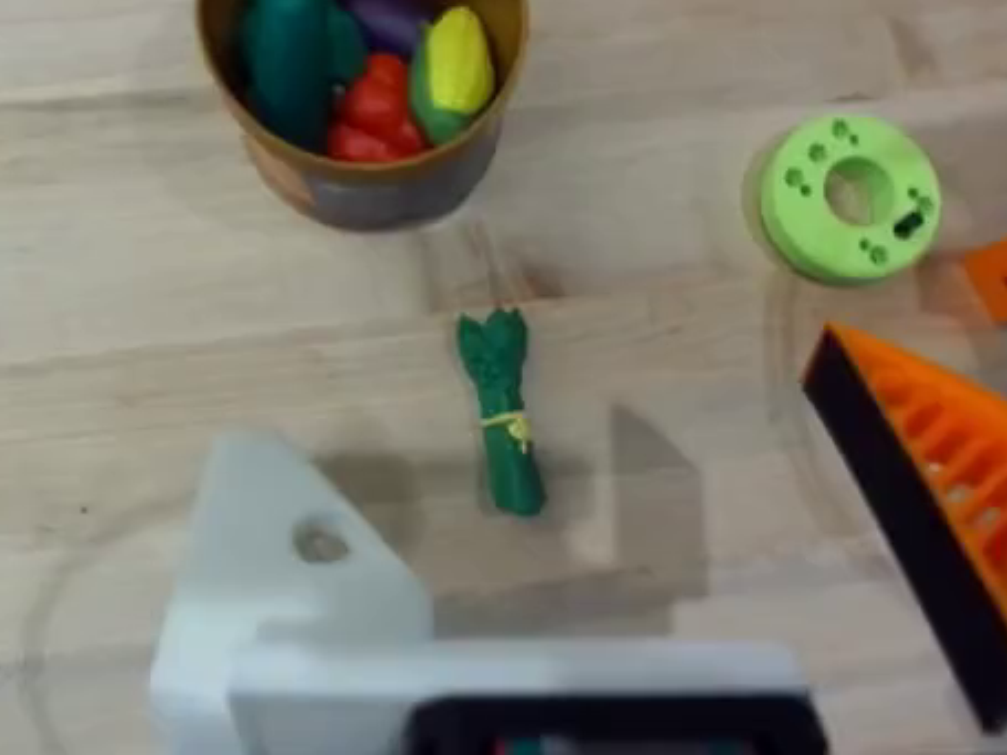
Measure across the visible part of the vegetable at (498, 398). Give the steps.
Physical span ≈ 10.3 cm
Edge pixels: (490, 313), (509, 512)
Span in the image = √((509 - 490)² + (512 - 313)²) = 200 px
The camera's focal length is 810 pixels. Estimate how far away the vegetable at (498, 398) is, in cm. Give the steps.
Depth = focal length · physical span / span in the image = 810 · 10.3 / 200 = 41.7 cm
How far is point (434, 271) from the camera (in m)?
0.447
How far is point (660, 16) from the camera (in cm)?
51.1
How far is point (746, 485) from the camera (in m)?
0.416
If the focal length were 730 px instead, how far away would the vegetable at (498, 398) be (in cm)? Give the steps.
Depth = focal length · physical span / span in the image = 730 · 10.3 / 200 = 37.6 cm
